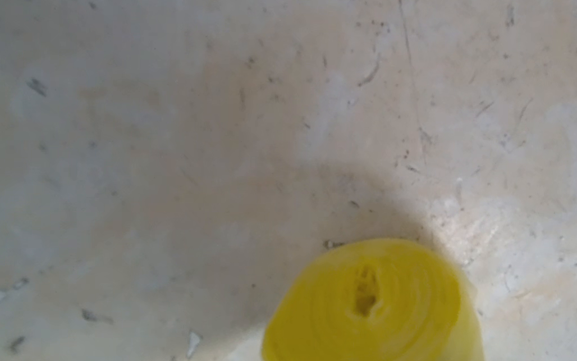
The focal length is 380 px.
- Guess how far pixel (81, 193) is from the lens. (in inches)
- 4.1 in
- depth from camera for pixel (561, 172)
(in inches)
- 3.7 in
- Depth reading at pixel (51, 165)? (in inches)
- 4.1 in
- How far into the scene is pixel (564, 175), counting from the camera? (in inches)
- 3.7 in
